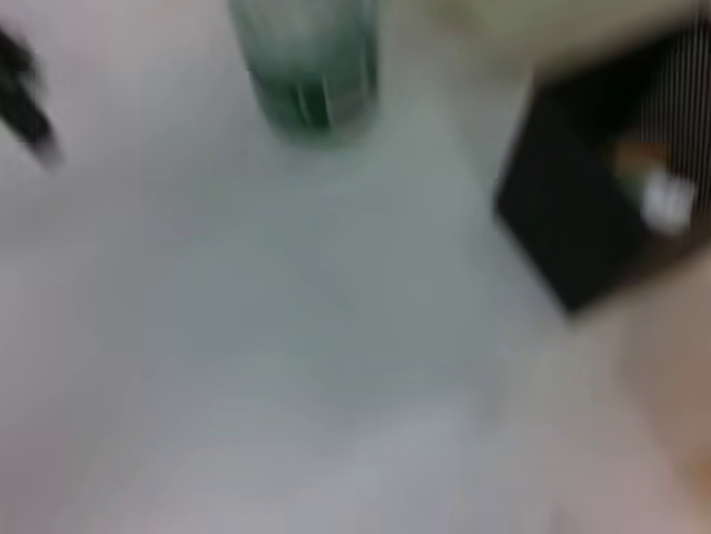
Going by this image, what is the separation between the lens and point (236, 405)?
29.8 centimetres

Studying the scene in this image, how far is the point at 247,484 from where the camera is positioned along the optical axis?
28.5cm

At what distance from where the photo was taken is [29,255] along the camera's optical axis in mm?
331

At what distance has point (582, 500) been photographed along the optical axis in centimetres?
27.8

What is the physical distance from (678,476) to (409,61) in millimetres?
240

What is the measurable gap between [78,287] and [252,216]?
0.089 metres

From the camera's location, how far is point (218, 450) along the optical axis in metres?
0.291

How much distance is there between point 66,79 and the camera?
37.0 centimetres

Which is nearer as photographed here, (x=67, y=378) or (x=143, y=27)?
(x=67, y=378)

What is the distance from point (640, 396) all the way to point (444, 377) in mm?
84

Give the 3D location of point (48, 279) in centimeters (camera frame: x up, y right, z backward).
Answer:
(-0.5, -15.1, -32.6)

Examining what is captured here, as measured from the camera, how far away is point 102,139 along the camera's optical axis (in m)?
0.358

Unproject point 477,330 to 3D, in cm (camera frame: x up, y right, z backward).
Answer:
(-2.9, 5.2, -30.8)

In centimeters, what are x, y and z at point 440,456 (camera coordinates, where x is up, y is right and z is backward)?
(-8.0, 3.3, -28.6)

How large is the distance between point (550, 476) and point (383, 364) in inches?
3.30

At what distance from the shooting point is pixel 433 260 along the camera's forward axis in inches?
12.72

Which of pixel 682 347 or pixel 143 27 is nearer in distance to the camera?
pixel 682 347

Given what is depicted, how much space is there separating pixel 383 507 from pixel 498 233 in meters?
0.138

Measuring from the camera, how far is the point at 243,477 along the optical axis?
11.26 inches

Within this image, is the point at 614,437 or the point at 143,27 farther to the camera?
the point at 143,27

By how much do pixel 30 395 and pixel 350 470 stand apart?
14.7 cm
